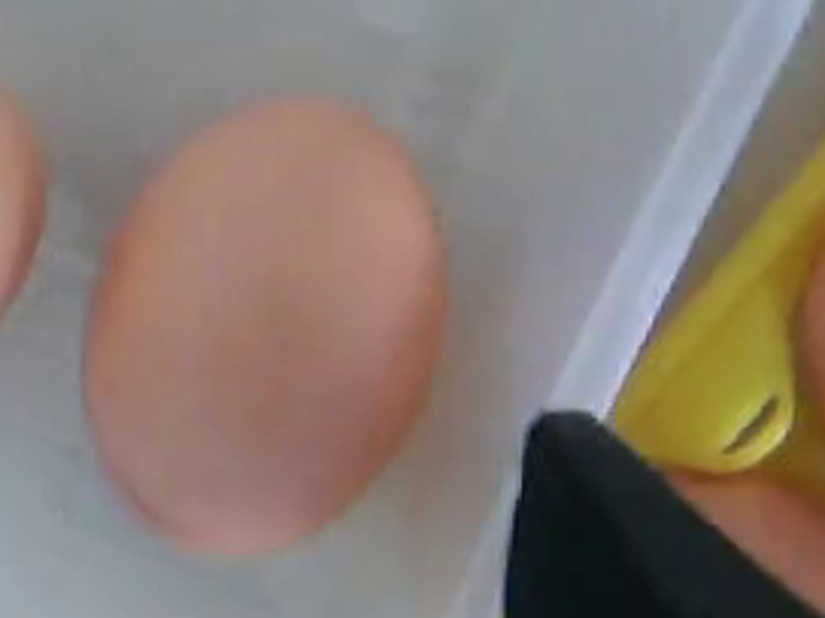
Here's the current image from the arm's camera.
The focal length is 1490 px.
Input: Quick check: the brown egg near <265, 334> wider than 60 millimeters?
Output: no
